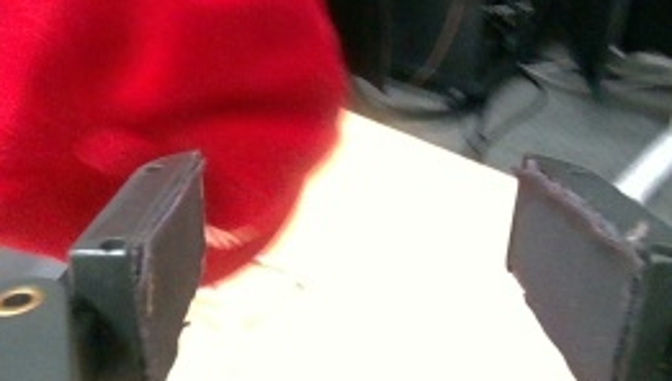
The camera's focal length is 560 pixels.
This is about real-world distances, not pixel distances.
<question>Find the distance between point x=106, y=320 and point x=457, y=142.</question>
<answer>5.6 feet</answer>
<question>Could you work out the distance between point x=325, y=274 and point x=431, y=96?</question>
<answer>4.9 feet</answer>
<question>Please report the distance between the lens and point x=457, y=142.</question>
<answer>5.7 feet</answer>
